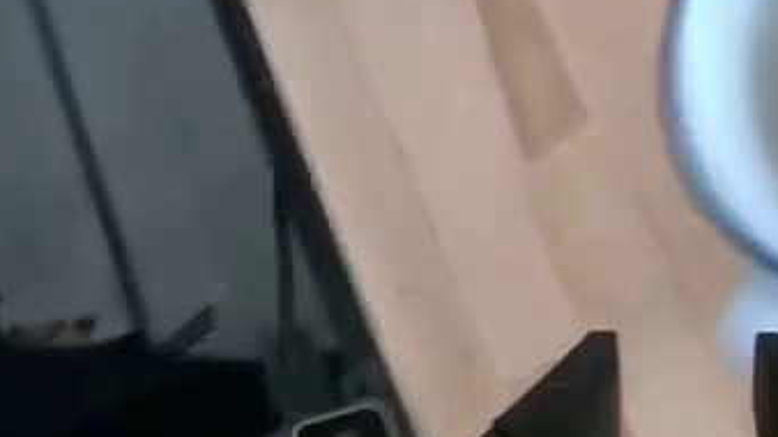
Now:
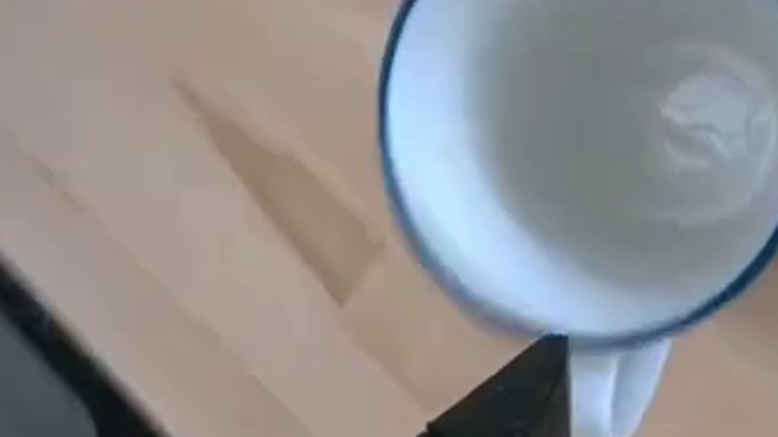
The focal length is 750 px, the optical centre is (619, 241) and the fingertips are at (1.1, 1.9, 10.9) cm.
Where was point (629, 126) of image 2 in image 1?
out of view
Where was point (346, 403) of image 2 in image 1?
[497, 263]
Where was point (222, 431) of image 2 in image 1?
[379, 238]
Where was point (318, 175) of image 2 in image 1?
[552, 37]
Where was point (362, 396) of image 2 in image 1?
[513, 258]
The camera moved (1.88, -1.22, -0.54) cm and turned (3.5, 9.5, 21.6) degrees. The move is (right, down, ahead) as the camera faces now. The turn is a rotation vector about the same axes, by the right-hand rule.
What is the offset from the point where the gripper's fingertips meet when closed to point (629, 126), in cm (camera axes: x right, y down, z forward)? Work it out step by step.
In image 1: out of view, so can't triangulate
Depth by eye: about 17.7 cm
Right of the camera = (x - centre x) * depth / focal length = (629 - 619) * 17.7 / 750 = 0.2 cm
Down from the camera = (y - centre y) * depth / focal length = (126 - 241) * 17.7 / 750 = -2.7 cm
From the fingertips = (right, down, depth) - fingertips = (0.2, -2.7, 17.7) - (1.1, 1.9, 10.9) = (-0.9, -4.6, 6.8) cm
Between the fingers? no
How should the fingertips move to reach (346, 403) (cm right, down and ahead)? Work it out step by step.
In image 1: (497, 263)
Lens distortion: small
Without the rotation = (497, 263) rotated by (-3.5, -9.5, -21.6) degrees = (393, 379)
Parallax in x = 393 - 346 = 47 px
Pixels from centre = 393 - 619 = -226 px
Depth = (focal length * move right - pixels from centre * move ahead) / parallax = (750 * 1.88 - (-226) * (-0.54)) / 47 = (1410 - 122.04) / 47 = 1287.96 / 47 = 27.4 cm
Right of the camera = (x - centre x) * depth / focal length = (346 - 619) * 27.4 / 750 = -10.0 cm
Down from the camera = (y - centre y) * depth / focal length = (403 - 241) * 27.4 / 750 = 5.9 cm
From the fingertips = (right, down, depth) - fingertips = (-10.0, 5.9, 27.4) - (1.1, 1.9, 10.9) = (-11.1, 4.0, 16.5) cm
Between the fingers? no
